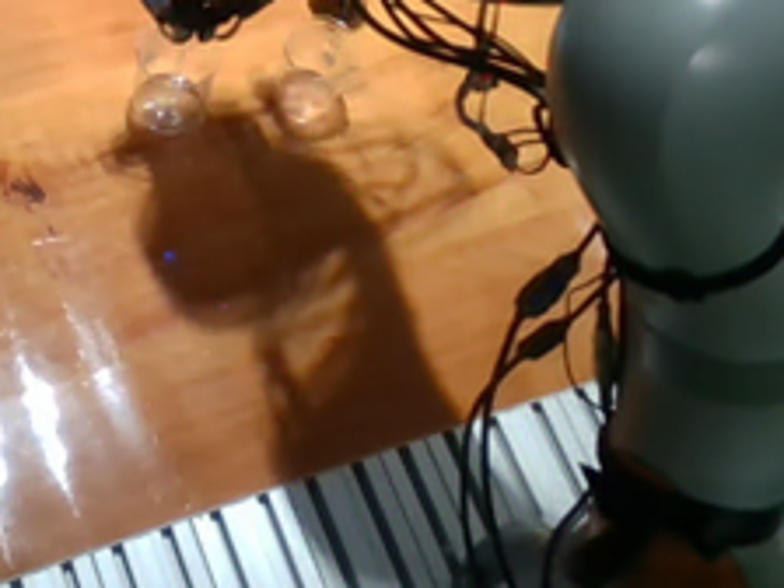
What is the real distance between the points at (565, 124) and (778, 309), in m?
0.16
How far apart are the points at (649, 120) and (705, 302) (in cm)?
14.3
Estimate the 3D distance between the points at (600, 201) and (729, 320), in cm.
10.3
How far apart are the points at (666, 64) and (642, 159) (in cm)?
5.0
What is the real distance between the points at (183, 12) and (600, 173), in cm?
63.2
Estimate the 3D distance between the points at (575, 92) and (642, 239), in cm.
9.6
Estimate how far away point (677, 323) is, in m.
0.87
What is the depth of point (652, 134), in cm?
75.5
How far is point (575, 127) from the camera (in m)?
0.79
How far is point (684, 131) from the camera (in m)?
0.75
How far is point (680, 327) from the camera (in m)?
0.87
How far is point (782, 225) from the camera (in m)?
0.81
